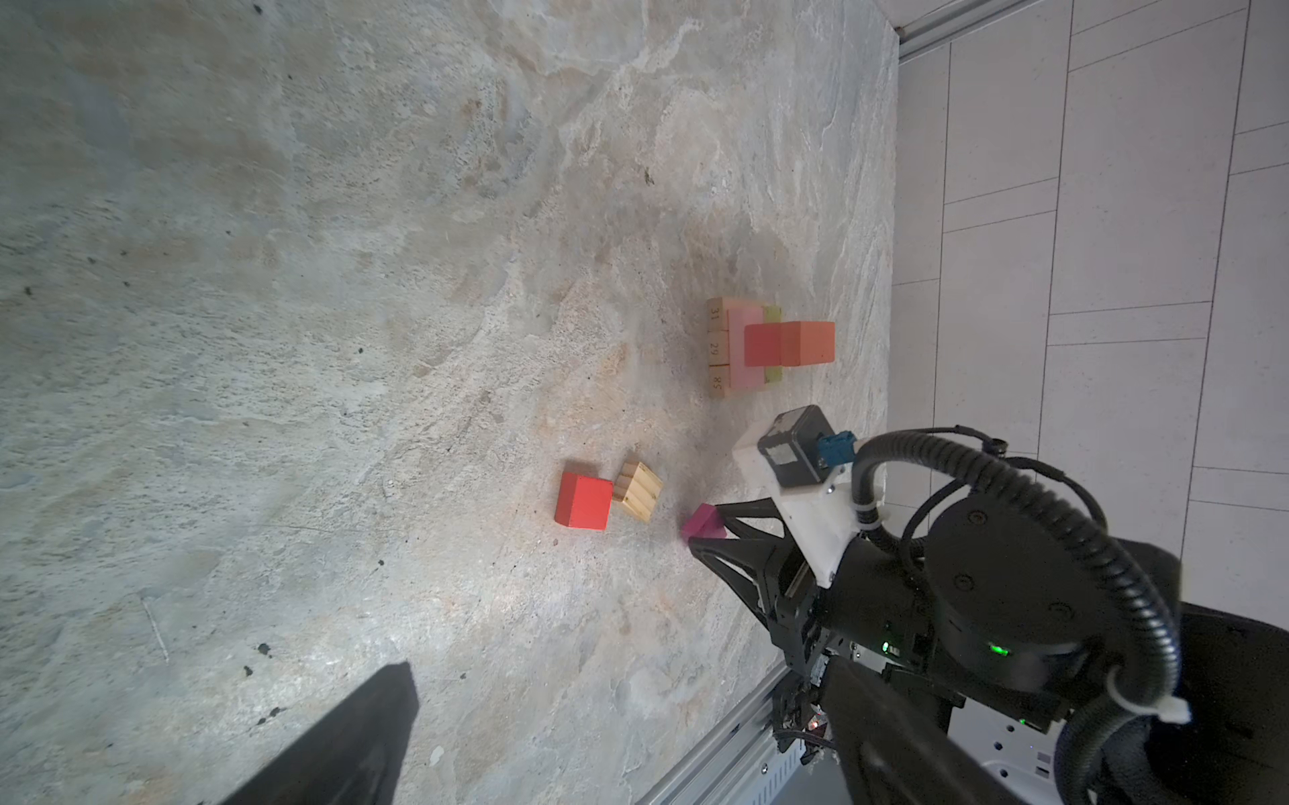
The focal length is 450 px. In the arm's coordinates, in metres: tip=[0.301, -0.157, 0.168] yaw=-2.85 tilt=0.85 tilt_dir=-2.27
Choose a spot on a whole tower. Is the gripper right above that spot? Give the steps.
Whole tower: pixel (767, 344)
Going straight down, the gripper lands at: (380, 536)
Offset right in the picture ≈ 0.288 m
Offset up in the picture ≈ 0.103 m
Picture right, in the arm's axes = (cos(yaw), sin(yaw)) = (cos(-2.85), sin(-2.85)) = (-0.958, -0.287)
Picture up, in the arm's axes = (-sin(yaw), cos(yaw)) = (0.287, -0.958)
Move = offset right · picture right + offset up · picture up = 0.288 · (-0.958, -0.287) + 0.103 · (0.287, -0.958) = (-0.246, -0.181) m
Target = tip + move = (0.301, -0.157) + (-0.246, -0.181) = (0.055, -0.338) m
Distance to move = √((-0.246)² + (-0.181)²) = 0.305 m
Lined up (within 0.02 m)? 0.305 ≥ 0.02, so no
